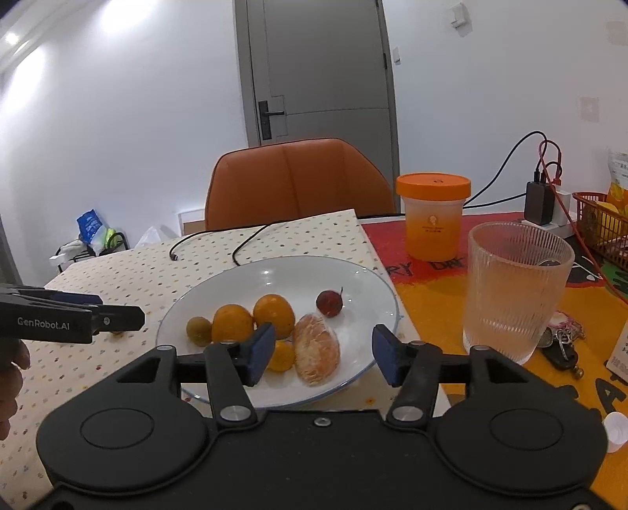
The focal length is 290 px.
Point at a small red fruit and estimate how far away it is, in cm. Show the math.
Location: (328, 303)
Endpoints: (329, 289), (329, 318)
Apparent size = 318 - 289 = 29 px
Actual size ~ 2.7 cm
Distance = focal length * actual size / apparent size = 290 * 2.7 / 29 = 27.0 cm
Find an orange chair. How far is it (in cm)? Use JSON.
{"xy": [298, 181], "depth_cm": 73.7}
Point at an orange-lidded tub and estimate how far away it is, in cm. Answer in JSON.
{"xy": [431, 219], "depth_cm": 35.1}
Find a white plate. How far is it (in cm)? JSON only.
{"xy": [376, 283], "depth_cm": 26.6}
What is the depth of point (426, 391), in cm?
6.5
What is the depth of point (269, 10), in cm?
125.2
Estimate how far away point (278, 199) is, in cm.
71.0
